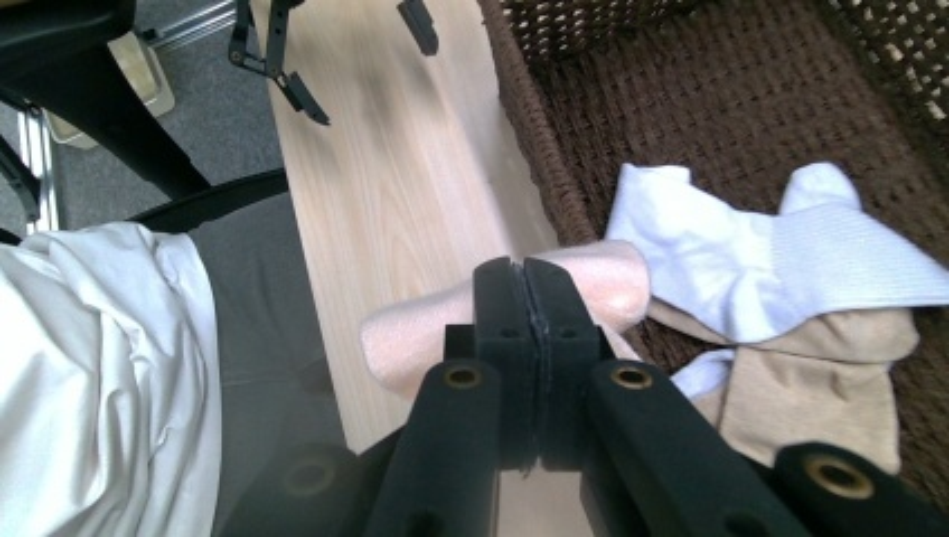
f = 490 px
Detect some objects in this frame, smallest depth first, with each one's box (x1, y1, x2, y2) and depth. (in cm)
- beige sock: [649, 300, 918, 472]; 26.9 cm
- white cloth: [607, 163, 949, 342]; 29.2 cm
- white cloth: [0, 224, 222, 535]; 32.1 cm
- brown wicker basket: [479, 0, 949, 512]; 34.3 cm
- black chair: [0, 0, 210, 199]; 37.8 cm

